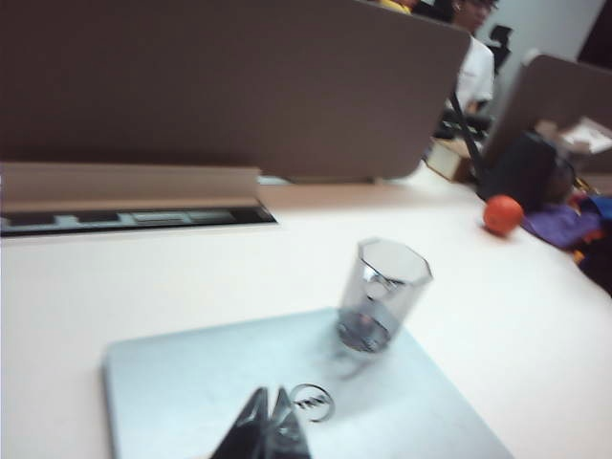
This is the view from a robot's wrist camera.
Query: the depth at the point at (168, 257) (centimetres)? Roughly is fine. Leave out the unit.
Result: 57
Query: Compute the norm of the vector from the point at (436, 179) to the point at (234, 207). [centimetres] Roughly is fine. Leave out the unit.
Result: 59
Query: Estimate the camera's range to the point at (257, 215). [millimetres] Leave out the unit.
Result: 723
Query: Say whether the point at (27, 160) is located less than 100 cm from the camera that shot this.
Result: yes
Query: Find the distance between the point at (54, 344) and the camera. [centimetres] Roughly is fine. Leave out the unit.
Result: 41
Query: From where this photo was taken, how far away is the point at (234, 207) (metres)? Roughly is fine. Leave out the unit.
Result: 0.73
